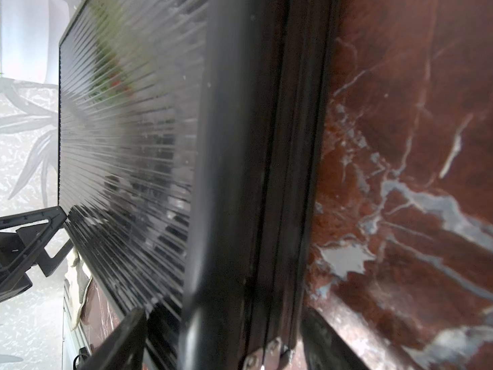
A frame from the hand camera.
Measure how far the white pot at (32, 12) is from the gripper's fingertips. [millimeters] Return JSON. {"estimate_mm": 399}
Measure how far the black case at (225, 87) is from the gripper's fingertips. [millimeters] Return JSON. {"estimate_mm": 83}
